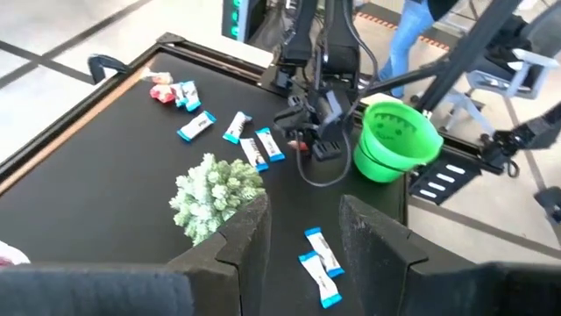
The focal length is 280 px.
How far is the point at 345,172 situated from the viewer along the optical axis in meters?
0.655

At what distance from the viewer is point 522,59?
175.9 centimetres

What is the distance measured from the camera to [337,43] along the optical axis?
0.460 metres

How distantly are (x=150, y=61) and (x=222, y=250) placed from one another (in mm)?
829

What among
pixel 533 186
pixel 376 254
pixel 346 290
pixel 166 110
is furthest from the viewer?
pixel 533 186

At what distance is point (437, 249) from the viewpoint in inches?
2.59

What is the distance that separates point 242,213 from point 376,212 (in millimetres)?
41

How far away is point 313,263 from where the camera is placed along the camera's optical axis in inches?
19.86

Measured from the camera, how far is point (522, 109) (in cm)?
267.0

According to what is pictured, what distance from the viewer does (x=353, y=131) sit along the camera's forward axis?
30.09 inches

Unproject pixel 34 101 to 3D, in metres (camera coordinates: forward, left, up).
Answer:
(1.694, 1.496, 0.355)

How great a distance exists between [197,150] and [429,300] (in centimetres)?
60.6

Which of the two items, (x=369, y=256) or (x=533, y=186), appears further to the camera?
(x=533, y=186)

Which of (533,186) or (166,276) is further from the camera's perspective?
(533,186)

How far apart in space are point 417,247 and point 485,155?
2.867 feet

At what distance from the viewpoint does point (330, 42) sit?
457 millimetres

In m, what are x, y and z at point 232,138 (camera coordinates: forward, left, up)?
(0.650, 0.113, 0.050)
